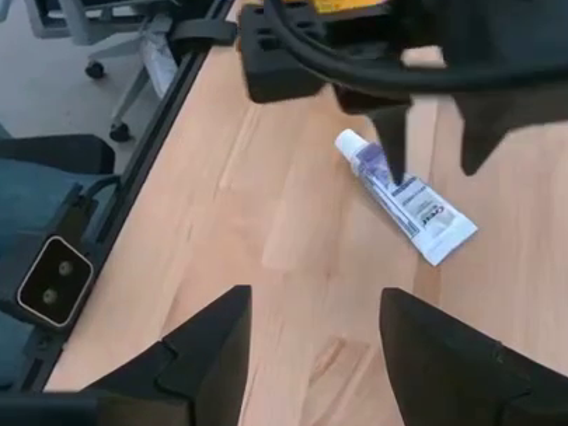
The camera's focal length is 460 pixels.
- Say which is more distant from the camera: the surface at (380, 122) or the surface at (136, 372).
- The surface at (380, 122).
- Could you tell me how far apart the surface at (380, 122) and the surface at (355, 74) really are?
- About 0.08 m.
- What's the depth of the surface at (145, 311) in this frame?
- About 0.28 m.
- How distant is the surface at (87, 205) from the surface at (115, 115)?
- About 1.37 m.
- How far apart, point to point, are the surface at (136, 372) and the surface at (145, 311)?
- About 0.23 m.
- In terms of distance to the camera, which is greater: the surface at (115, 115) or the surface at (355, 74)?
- The surface at (115, 115).
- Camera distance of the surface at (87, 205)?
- About 0.29 m.
